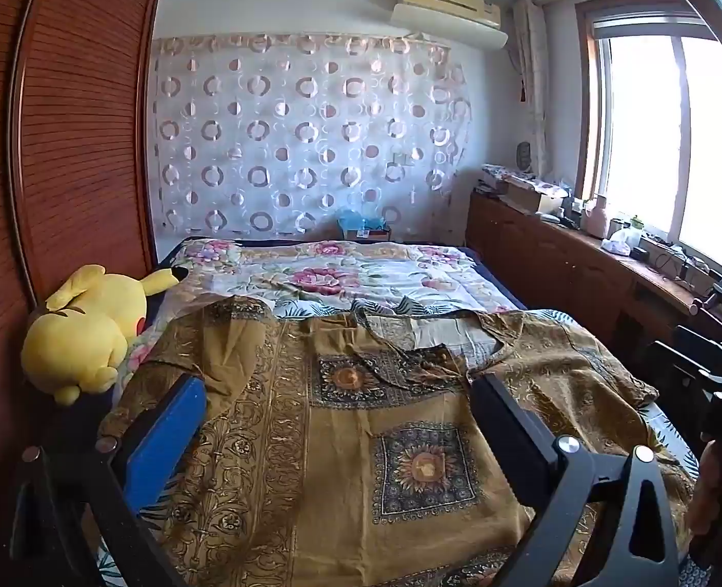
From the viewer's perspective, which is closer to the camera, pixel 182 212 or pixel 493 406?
pixel 493 406

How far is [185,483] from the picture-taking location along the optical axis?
0.187m

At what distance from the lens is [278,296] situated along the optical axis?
1057 mm

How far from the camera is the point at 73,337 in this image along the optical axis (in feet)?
1.332

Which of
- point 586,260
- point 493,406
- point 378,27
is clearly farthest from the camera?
point 378,27

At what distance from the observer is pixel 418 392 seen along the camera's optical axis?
1.113ft

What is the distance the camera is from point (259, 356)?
0.336m

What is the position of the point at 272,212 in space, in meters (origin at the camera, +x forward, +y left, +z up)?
(2.043, 0.592, 0.547)

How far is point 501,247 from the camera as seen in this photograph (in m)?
1.985

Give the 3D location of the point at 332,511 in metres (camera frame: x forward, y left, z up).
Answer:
(0.196, 0.018, -0.162)

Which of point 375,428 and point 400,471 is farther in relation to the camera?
point 375,428

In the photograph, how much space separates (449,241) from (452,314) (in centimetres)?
201.7

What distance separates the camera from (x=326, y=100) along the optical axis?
1793 mm

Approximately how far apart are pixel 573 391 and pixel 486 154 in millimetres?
2293

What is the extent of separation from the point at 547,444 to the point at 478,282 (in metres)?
1.332

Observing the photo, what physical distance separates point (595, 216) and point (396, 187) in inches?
53.24

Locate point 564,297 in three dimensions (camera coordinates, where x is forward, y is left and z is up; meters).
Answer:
(1.457, -1.096, -0.025)

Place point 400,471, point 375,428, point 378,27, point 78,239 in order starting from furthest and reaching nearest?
1. point 378,27
2. point 78,239
3. point 375,428
4. point 400,471

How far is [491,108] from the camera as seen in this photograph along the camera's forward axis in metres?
2.008

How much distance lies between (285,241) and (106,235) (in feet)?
2.897

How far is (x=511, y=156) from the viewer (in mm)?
2208

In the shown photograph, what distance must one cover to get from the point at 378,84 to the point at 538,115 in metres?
1.152
